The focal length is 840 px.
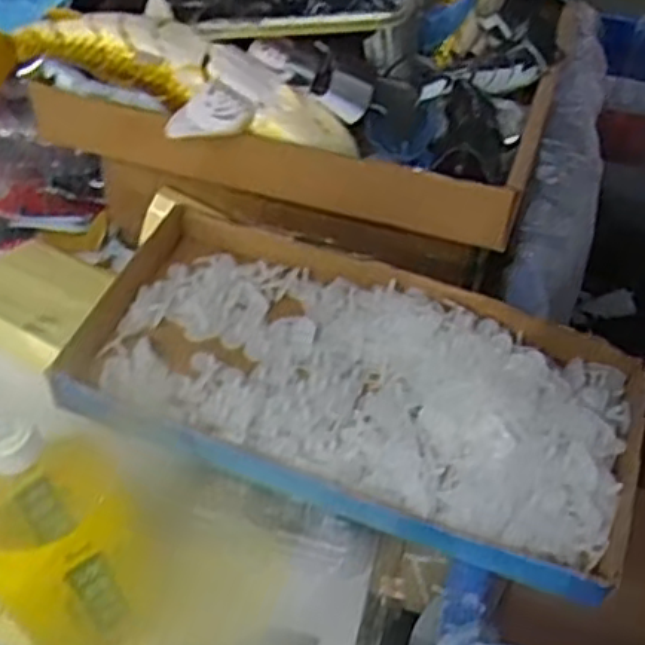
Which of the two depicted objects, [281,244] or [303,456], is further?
[281,244]

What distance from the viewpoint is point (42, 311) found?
69.8cm

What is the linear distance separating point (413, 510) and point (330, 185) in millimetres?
240

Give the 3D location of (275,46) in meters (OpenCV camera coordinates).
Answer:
(-0.034, -0.199, 0.608)

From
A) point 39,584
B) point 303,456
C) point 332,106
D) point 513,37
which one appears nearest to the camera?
point 39,584

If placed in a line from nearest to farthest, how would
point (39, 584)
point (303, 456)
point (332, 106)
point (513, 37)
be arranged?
point (39, 584)
point (303, 456)
point (332, 106)
point (513, 37)

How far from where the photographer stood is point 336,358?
589 millimetres

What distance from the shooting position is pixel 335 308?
0.62 m

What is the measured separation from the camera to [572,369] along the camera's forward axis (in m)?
0.62

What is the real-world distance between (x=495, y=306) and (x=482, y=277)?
0.273 feet

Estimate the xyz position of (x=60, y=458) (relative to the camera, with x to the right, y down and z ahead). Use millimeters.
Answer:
(-172, 89, 548)

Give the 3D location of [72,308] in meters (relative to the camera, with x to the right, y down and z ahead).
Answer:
(-0.210, -0.012, 0.703)

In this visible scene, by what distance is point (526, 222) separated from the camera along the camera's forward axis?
721 millimetres

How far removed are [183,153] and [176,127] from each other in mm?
52

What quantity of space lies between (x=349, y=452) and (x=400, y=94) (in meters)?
0.27

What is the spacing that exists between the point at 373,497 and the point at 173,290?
222 millimetres

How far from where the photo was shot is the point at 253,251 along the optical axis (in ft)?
2.15

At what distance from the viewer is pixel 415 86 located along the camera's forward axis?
61.7 centimetres

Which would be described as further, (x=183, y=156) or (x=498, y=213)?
(x=183, y=156)

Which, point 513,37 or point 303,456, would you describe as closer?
point 303,456

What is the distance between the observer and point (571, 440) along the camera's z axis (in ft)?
1.77

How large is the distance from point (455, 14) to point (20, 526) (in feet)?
1.64

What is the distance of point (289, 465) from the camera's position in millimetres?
514
